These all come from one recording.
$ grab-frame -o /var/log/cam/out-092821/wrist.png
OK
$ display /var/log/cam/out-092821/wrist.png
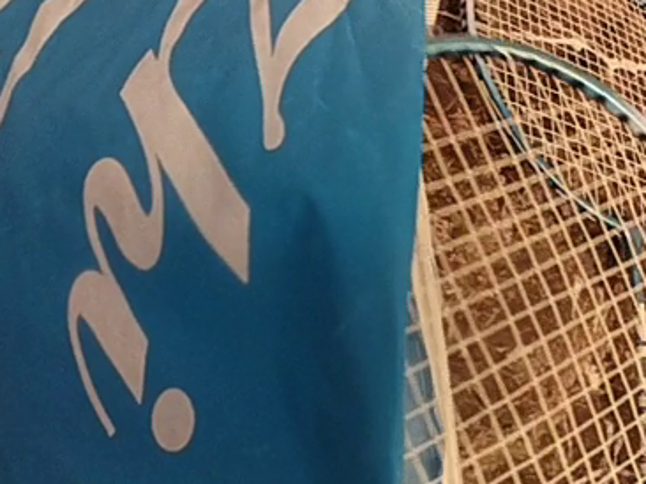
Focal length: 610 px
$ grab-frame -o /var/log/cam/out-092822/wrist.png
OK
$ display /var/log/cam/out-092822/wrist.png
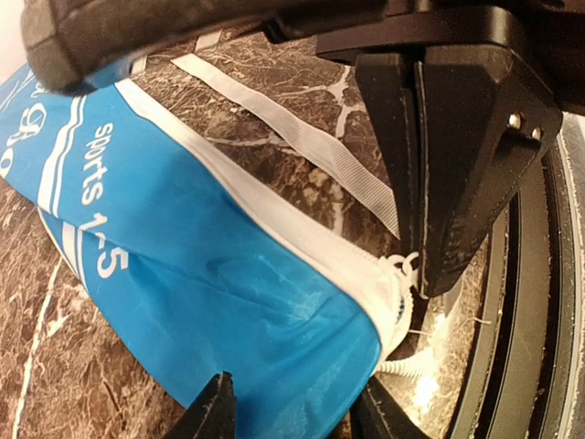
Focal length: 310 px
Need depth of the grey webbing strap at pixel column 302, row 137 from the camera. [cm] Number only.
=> 18.8
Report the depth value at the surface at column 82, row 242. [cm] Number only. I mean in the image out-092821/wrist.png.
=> 18.4
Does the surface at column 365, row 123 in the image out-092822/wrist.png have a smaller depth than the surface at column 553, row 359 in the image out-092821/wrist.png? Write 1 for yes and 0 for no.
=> 1
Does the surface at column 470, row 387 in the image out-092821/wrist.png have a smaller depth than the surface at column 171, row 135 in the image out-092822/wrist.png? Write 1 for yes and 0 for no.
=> 0
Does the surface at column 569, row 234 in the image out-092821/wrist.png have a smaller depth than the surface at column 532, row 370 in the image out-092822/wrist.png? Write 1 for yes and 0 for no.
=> 0
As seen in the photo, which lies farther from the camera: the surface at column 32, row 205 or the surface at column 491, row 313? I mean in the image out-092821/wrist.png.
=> surface at column 491, row 313
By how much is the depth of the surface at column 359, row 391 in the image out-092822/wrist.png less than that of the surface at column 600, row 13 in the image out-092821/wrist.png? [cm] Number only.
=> 29.1
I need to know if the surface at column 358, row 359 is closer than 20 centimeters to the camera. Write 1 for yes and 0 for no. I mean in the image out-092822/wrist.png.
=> 1
